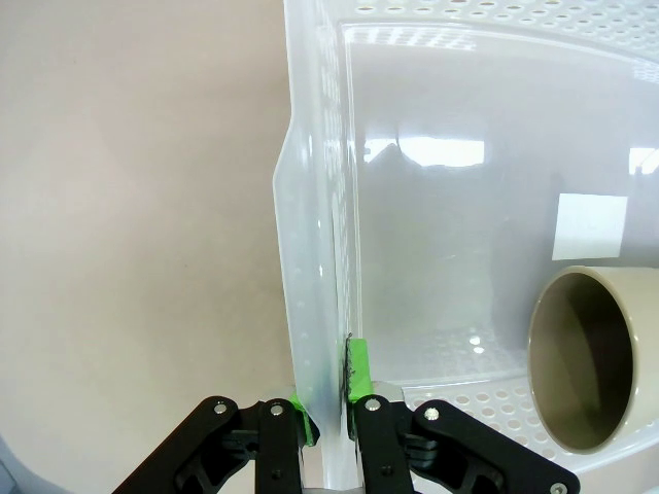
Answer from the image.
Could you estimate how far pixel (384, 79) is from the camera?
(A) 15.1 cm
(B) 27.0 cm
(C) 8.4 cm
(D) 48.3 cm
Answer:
A
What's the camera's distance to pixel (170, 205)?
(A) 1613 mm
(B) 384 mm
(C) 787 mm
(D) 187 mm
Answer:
D
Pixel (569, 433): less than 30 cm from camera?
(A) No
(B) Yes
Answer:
B
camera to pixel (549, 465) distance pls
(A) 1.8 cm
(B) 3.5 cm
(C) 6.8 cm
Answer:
C
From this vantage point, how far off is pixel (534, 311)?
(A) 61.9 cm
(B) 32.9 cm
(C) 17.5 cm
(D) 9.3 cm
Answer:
C
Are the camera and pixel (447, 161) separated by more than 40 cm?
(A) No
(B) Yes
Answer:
A
